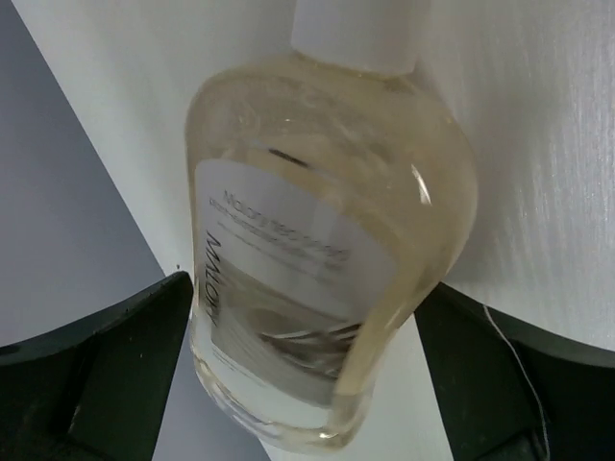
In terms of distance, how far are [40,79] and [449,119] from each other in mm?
214

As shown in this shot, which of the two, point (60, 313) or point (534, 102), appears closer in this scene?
point (534, 102)

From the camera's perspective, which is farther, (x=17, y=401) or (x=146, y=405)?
(x=146, y=405)

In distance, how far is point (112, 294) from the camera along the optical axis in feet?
0.76

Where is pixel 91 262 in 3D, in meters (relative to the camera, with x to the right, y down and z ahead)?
(-0.129, 0.017, 0.221)

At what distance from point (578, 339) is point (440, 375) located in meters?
0.06

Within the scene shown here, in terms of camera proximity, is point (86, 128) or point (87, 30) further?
point (86, 128)

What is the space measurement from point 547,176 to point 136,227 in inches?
9.06

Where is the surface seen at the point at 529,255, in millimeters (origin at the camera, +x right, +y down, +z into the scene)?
(78, 8, 131)

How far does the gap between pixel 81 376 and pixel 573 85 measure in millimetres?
141

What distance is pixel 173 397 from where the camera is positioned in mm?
261

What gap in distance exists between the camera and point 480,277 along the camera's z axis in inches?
5.59

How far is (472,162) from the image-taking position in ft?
0.40

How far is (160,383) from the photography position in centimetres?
11.8

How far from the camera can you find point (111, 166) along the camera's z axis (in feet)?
0.64

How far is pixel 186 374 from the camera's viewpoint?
269 mm

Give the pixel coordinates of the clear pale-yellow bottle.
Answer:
(322, 260)

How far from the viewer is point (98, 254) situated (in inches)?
8.86
